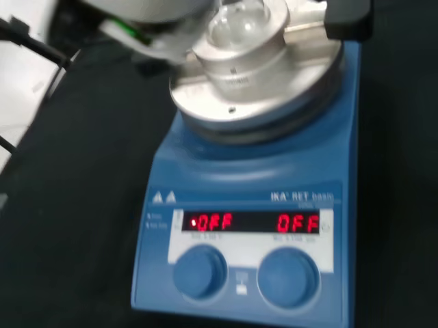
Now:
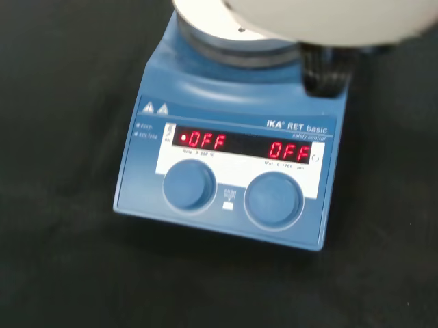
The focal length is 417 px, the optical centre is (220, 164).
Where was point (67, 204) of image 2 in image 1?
[92, 305]
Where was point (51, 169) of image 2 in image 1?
[79, 270]
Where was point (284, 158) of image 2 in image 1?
[293, 231]
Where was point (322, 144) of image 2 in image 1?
[331, 211]
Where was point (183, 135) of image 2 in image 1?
[193, 220]
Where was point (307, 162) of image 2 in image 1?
[318, 233]
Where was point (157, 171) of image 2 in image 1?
[169, 261]
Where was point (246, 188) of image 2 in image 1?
[257, 268]
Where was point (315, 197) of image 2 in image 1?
[331, 269]
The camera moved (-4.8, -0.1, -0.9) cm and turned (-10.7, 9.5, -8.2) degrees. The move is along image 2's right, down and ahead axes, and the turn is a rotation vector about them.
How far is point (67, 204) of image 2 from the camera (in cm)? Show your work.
In image 1: (92, 305)
Lens distortion: small
Corrected for the turn = (92, 305) rotated by (10.7, -9.5, 8.2) degrees = (5, 204)
Parallax in x = 5 − 67 = -62 px
Pixels from centre = 5 − 220 = -215 px
Depth = (focal length × move right − pixels from centre × move ahead) ÷ parallax = (417 × (-4.8) − (-215) × (-0.9)) ÷ (-62) = (-2001.6 − 193.5) ÷ (-62) = -2195.1 ÷ (-62) = 35.4 cm
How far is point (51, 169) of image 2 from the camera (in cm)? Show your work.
In image 1: (79, 270)
Lens distortion: small
Corrected for the turn = (79, 270) rotated by (10.7, -9.5, 8.2) degrees = (-8, 168)
Parallax in x = -8 − 51 = -59 px
Pixels from centre = -8 − 220 = -228 px
Depth = (focal length × move right − pixels from centre × move ahead) ÷ parallax = (417 × (-4.8) − (-228) × (-0.9)) ÷ (-59) = (-2001.6 − 205.2) ÷ (-59) = -2206.8 ÷ (-59) = 37.4 cm
